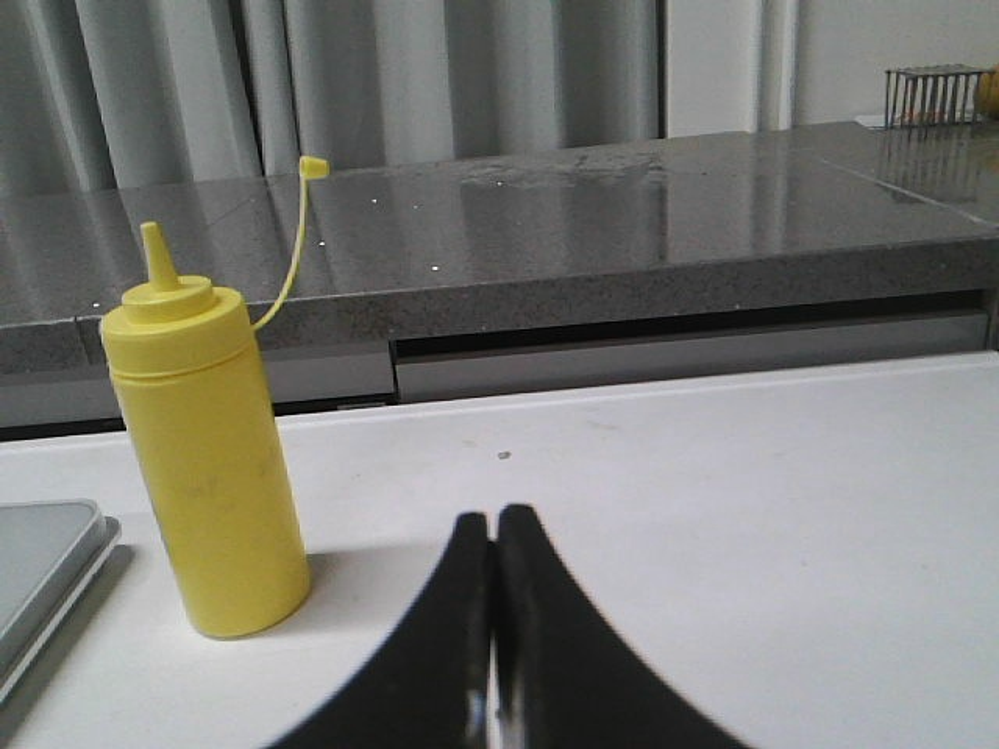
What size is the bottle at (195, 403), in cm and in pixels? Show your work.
Physical span ≈ 20.4 cm
Endpoints: (144, 223), (261, 630)
Span in pixels = √((261 − 144)² + (630 − 223)²) = 423 px
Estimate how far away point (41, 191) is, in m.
1.168
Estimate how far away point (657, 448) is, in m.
0.515
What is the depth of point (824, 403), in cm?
54.9
